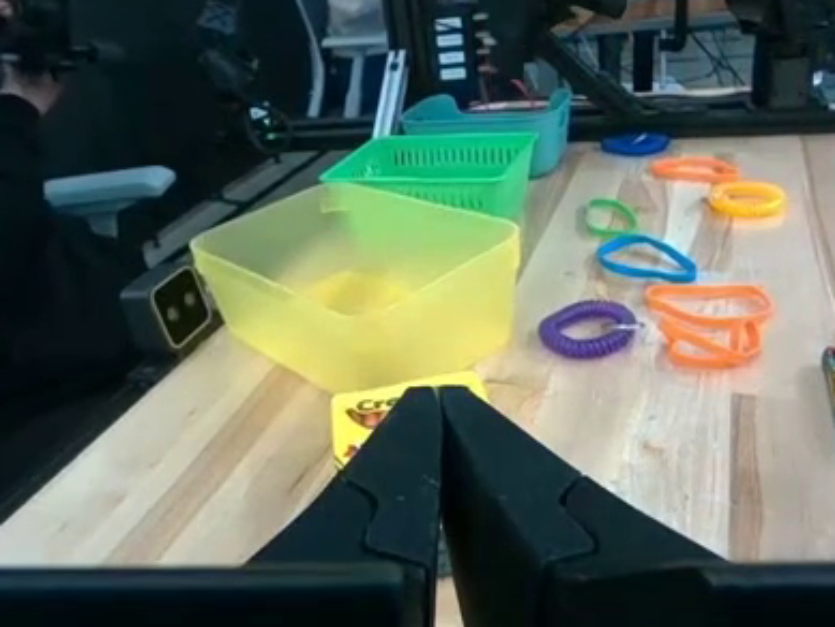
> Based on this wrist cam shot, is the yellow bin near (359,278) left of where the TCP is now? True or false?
True
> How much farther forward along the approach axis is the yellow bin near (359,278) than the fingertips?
Roughly 38.6 centimetres.
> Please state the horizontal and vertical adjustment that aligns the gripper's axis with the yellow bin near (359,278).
Left 2.8 centimetres, then down 10.1 centimetres.
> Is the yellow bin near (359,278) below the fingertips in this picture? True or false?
False.
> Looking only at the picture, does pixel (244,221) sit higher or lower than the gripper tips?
Higher.
